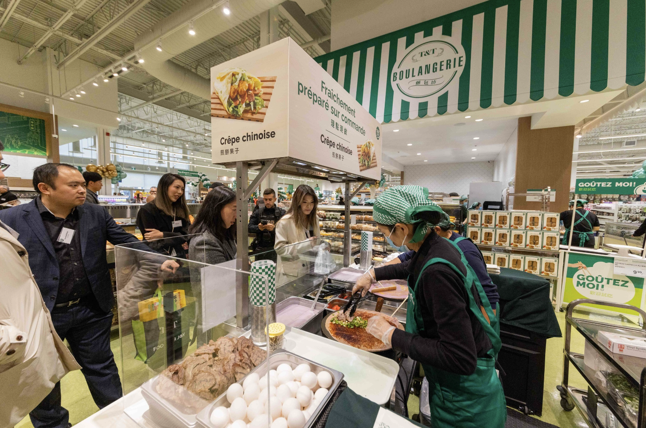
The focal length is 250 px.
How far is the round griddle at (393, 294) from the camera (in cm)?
213.5
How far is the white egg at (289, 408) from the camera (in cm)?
86.2
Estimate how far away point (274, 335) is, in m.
1.246
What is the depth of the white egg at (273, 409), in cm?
85.5
